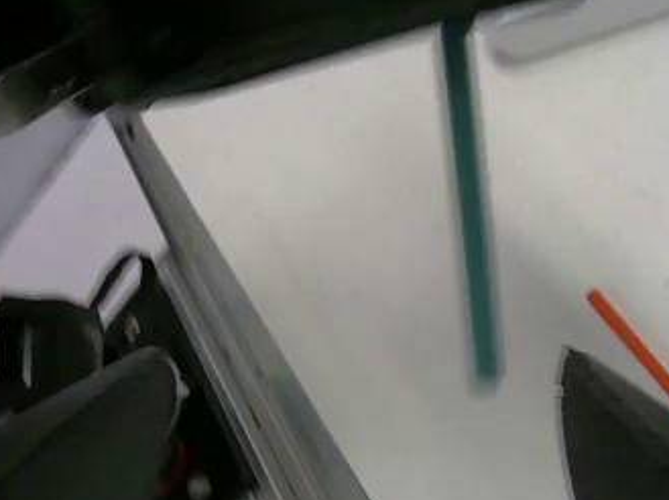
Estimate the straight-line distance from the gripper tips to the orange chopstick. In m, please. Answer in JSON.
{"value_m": 0.275}
